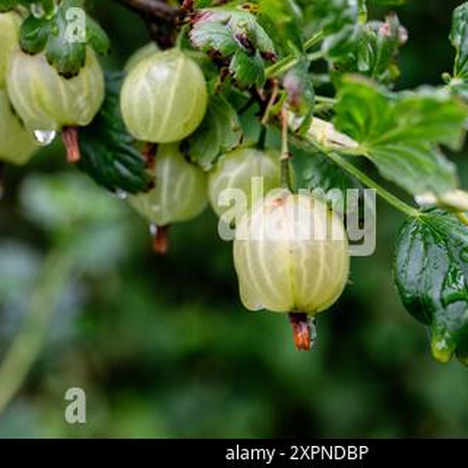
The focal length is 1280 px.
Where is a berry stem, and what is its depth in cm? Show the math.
Location: (284, 151)
Opposite edges: (284, 108), (285, 187)
Apparent size = √((285 − 284)² + (187 − 108)²) = 79 px
Physical size ≈ 1.3 cm
Distance from the camera = focal length × physical size ÷ apparent size = 1280 × 1.3 ÷ 79 = 21.1 cm
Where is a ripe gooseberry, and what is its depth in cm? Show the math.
Location: (291, 259)
Opposite edges: (281, 190), (304, 348)
Apparent size = √((304 − 281)² + (348 − 190)²) = 160 px
Physical size ≈ 2.5 cm
Distance from the camera = focal length × physical size ÷ apparent size = 1280 × 2.5 ÷ 160 = 20.0 cm
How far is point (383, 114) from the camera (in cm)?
17.9
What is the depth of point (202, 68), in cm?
22.3
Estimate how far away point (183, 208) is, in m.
0.24
